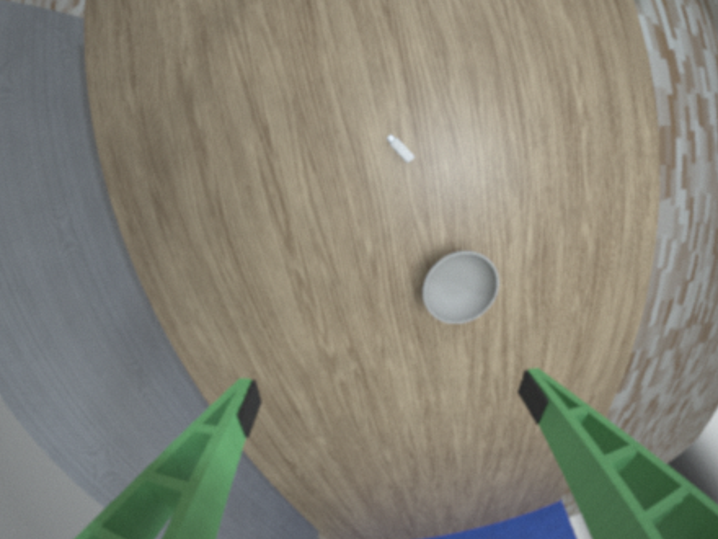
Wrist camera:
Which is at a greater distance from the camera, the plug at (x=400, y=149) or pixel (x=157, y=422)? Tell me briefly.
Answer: Pixel (x=157, y=422) is farther.
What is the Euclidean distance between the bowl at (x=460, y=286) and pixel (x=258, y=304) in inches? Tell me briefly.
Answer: Straight line: 11.1 inches.
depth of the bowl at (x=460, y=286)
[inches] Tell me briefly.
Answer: That's 15.7 inches.
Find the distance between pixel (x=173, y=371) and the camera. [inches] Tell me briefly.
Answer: 20.9 inches, roughly.
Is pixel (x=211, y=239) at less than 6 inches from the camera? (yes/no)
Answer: no
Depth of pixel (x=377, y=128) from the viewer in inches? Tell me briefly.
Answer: Approximately 12.9 inches.
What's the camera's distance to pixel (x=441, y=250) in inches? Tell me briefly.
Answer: Maybe 15.1 inches.
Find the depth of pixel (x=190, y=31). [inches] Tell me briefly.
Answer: 10.7 inches, roughly.
